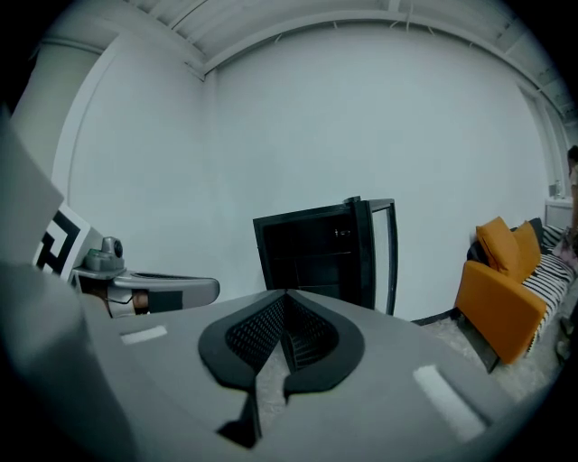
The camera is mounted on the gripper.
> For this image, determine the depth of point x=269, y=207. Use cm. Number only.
87.0
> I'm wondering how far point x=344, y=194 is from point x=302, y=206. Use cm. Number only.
25.1
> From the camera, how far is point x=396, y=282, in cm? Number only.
64.0
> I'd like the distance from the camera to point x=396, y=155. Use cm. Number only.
61.0
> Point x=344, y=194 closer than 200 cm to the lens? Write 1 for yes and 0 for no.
1
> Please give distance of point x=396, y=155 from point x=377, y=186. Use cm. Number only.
22.3
